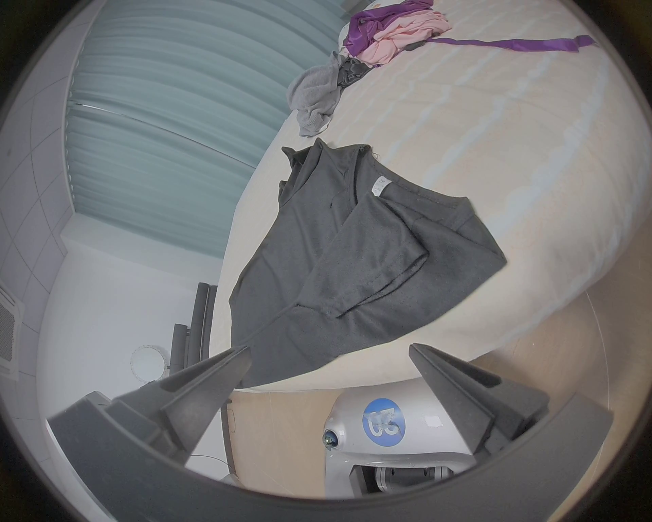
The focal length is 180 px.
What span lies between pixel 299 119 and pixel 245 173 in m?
1.494

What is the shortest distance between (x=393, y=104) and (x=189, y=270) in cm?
285.3

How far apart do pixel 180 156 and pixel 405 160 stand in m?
2.041

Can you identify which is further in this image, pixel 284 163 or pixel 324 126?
pixel 284 163

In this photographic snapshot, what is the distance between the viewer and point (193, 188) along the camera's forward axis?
1546 mm

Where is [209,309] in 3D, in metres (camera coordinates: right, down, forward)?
(-1.531, 0.641, 2.031)

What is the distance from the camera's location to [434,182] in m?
0.137

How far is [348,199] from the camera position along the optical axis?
22.1cm

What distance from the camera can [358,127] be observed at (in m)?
0.260

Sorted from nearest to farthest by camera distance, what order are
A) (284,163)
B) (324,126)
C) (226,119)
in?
1. (324,126)
2. (284,163)
3. (226,119)

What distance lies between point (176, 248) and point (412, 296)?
9.901ft

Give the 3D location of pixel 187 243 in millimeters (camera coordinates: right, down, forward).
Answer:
(-1959, -251, 2100)

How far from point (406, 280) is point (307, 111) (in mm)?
450

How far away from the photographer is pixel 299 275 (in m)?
0.265

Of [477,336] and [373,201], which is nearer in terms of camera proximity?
[477,336]

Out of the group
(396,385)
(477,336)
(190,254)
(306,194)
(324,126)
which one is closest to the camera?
(477,336)

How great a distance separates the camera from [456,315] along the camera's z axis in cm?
10.2

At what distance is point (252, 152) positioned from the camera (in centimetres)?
142.5

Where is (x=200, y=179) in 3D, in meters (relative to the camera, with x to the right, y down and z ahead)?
(-1.304, -0.844, 1.496)

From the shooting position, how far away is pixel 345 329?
0.526 ft

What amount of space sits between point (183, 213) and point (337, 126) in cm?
224.9

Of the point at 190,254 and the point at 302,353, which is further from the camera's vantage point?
the point at 190,254

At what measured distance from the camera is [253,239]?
1.859ft
